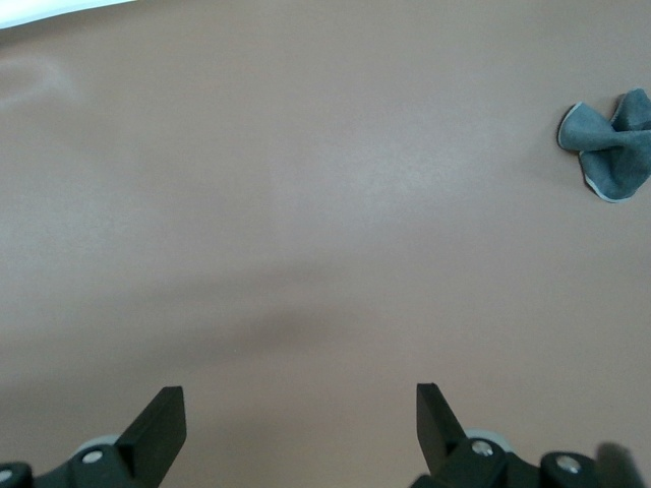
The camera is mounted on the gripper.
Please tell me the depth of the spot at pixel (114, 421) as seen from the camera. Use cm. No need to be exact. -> The camera is separated from the spot at pixel (114, 421) by 62 centimeters.
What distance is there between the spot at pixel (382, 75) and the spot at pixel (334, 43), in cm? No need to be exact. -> distance from the spot at pixel (382, 75) to the spot at pixel (334, 43) is roughly 9 centimeters
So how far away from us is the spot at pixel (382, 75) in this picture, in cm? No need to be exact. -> The spot at pixel (382, 75) appears at a camera distance of 59 centimeters.
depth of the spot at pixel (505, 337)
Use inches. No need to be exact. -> The spot at pixel (505, 337) is at a depth of 24 inches.
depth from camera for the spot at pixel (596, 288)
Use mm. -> Seen from the camera, the spot at pixel (596, 288) lies at a depth of 598 millimeters.
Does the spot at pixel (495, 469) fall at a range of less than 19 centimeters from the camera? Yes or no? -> Yes
